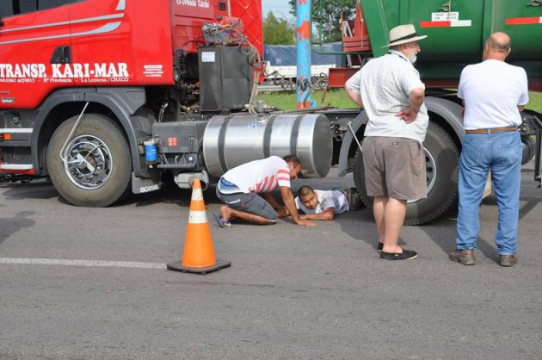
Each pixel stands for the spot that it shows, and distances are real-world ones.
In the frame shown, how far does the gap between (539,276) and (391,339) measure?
5.73 ft

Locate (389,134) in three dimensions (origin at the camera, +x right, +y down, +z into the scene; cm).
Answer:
(91, -35, 577)

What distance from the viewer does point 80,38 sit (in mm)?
8148

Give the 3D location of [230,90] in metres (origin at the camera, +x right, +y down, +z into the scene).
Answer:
(-0.46, -1.01, 8.55)

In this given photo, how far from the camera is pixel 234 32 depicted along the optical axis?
348 inches

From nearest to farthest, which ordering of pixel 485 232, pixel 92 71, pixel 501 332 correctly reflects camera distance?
pixel 501 332 < pixel 485 232 < pixel 92 71

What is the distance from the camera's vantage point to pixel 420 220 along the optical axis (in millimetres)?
7086

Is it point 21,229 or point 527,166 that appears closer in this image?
point 21,229

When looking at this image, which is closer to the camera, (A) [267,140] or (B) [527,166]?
(A) [267,140]

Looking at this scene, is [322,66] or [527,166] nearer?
[527,166]

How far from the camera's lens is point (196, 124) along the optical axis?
8016 millimetres

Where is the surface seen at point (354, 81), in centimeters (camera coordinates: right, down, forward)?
(67, -79, 607)

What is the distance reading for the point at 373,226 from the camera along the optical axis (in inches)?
282

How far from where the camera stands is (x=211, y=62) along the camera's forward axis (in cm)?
841

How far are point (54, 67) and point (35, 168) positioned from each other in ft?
3.95

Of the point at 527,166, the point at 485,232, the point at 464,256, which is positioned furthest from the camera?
the point at 527,166

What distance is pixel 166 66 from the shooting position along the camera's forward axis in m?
7.98

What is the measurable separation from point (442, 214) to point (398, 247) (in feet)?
4.25

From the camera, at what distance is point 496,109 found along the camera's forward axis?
5.52 meters

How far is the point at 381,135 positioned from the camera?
5820 mm

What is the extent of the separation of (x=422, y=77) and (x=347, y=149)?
106cm

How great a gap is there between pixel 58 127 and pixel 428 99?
418 centimetres

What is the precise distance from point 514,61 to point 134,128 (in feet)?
12.9
